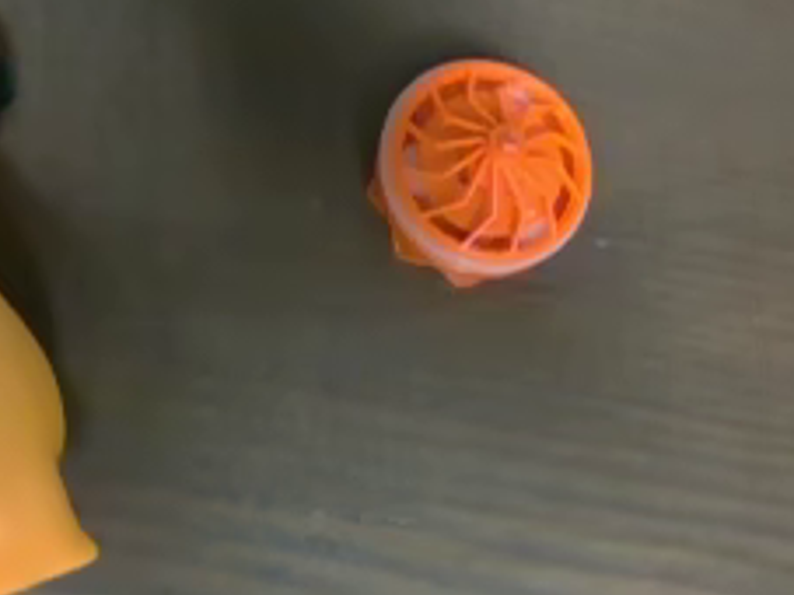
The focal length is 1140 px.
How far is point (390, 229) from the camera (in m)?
0.273
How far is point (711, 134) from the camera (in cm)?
31.2
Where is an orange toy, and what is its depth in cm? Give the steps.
Location: (480, 183)
Endpoints: (434, 72), (526, 269)
Size in pixels = √((526 - 434)² + (269 - 72)²) = 217 px
Physical size ≈ 5.1 cm
Distance from the camera = focal length × physical size / size in pixels = 1140 × 5.1 / 217 = 26.8 cm
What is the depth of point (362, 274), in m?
0.280
